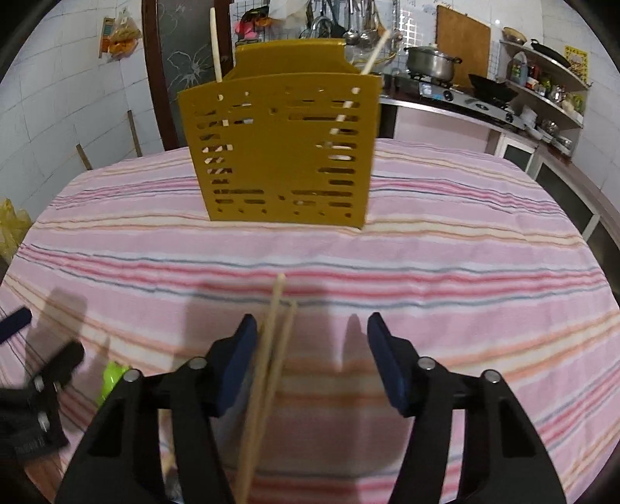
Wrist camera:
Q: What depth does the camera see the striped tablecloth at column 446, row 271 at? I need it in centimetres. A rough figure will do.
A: Around 17cm.
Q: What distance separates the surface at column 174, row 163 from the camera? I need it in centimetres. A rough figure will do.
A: Around 32cm.
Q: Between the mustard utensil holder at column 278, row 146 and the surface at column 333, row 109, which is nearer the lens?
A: The surface at column 333, row 109.
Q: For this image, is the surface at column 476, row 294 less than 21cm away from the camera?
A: Yes.
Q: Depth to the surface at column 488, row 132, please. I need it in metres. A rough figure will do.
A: Around 0.84m.
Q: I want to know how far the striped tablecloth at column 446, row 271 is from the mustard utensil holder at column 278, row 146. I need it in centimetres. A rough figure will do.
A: Around 16cm.
